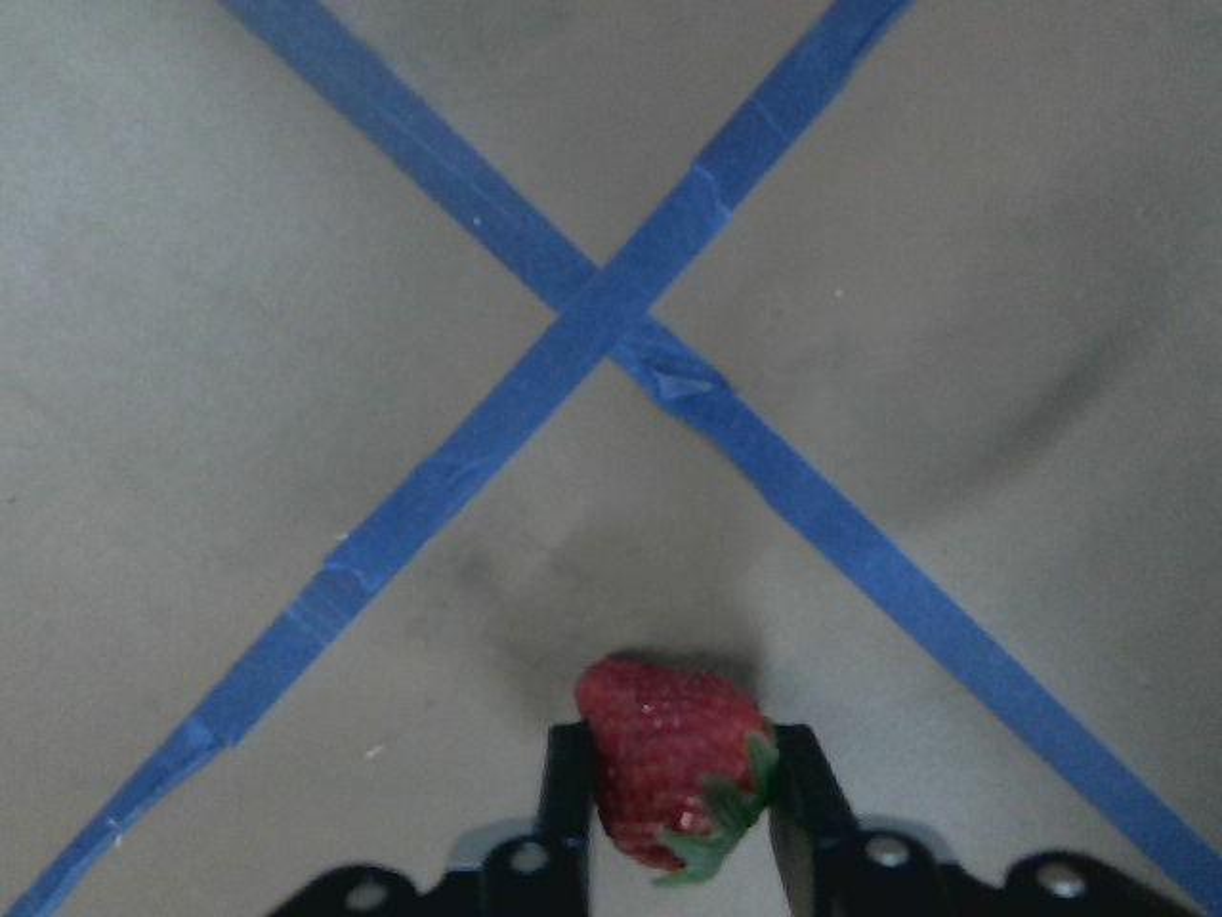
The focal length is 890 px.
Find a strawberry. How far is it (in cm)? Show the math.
Pixel: (684, 749)
Edge pixels: (664, 668), (707, 878)
Size in the image = sqrt((707 - 664)**2 + (878 - 668)**2) = 214 px
Real size ~ 3.3 cm
Depth = focal length * real size / size in the image = 890 * 3.3 / 214 = 13.7 cm
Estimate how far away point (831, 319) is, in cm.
14.7
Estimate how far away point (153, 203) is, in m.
0.136
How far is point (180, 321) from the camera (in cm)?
14.1
